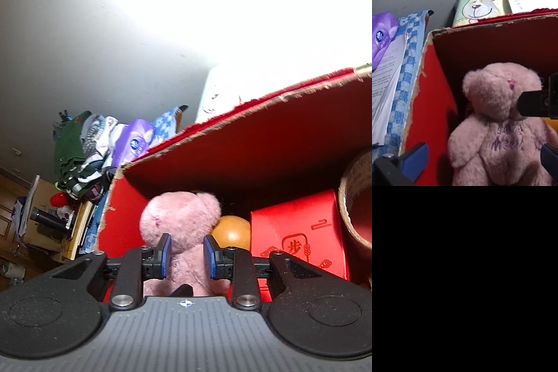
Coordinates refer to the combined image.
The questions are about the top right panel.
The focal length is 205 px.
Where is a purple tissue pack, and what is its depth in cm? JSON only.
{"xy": [373, 41], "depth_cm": 40.5}
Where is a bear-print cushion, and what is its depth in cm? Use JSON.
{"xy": [479, 3], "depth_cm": 43.6}
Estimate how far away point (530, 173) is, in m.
0.157
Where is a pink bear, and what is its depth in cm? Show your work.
Pixel: (501, 130)
Edge pixels: (501, 185), (509, 62)
Size in pixels = √((509 - 501)² + (185 - 62)²) = 123 px
True size ≈ 10.4 cm
Distance = focal length · true size / size in pixels = 205 · 10.4 / 123 = 17.3 cm
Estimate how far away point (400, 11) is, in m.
0.589
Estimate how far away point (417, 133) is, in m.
0.147
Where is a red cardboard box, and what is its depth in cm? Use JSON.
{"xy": [422, 106], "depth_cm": 16.0}
